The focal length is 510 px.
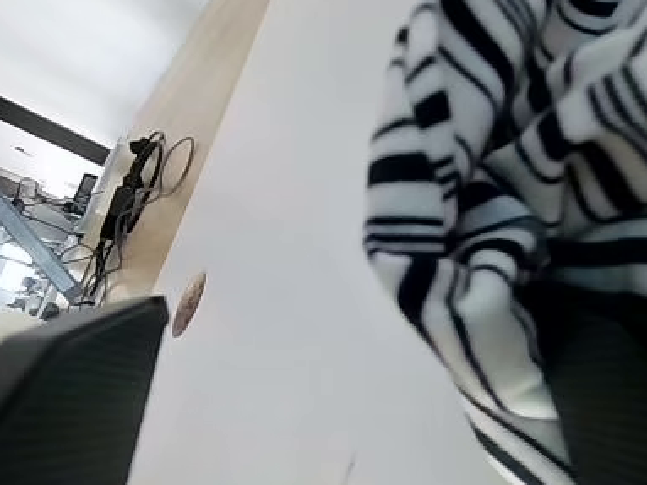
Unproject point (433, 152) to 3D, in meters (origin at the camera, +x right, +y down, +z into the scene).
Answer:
(0.017, -0.014, 0.083)

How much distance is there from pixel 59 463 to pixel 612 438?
7.0cm

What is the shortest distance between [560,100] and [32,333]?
0.280 ft

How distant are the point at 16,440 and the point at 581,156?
0.087m

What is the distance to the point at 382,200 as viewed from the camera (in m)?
0.085

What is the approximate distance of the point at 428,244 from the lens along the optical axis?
8.2 cm

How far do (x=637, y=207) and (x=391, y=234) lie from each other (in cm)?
3.8

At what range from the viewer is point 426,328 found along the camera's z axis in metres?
0.080

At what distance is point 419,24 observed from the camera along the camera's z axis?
0.087m

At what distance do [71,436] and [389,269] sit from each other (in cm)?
5.2

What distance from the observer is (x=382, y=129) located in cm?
8.4

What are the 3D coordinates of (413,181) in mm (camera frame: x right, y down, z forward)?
(14, -10, 84)

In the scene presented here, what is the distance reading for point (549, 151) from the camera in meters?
0.086

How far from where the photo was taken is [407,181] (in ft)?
0.275

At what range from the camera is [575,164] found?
8.5 cm

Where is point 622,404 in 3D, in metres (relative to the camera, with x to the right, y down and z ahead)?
(0.039, 0.021, 0.066)

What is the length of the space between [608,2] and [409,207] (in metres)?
0.056

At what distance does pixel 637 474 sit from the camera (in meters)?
0.063
